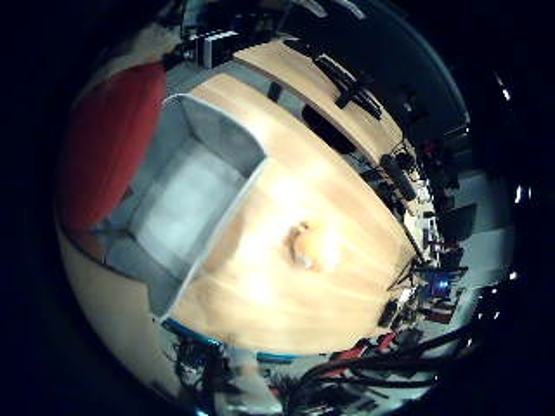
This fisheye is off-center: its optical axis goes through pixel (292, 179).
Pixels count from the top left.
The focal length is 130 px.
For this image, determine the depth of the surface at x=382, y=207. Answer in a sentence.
The distance from the camera to the surface at x=382, y=207 comes out to 53.6 cm.
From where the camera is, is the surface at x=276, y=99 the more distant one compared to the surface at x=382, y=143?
Yes
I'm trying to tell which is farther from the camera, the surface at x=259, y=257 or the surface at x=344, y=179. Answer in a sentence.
Of the pair the surface at x=259, y=257 and the surface at x=344, y=179, the one farther out is the surface at x=344, y=179.
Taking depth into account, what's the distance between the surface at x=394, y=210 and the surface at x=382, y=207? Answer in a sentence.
The distance of the surface at x=394, y=210 from the surface at x=382, y=207 is about 140.8 cm.
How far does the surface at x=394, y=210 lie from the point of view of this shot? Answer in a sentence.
From the lens, the surface at x=394, y=210 is about 148.6 cm away.
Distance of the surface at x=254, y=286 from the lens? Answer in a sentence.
Measured from the camera, the surface at x=254, y=286 is 29.0 cm away.
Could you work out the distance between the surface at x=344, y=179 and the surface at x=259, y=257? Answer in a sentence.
Between the surface at x=344, y=179 and the surface at x=259, y=257, the distance is 39.0 cm.
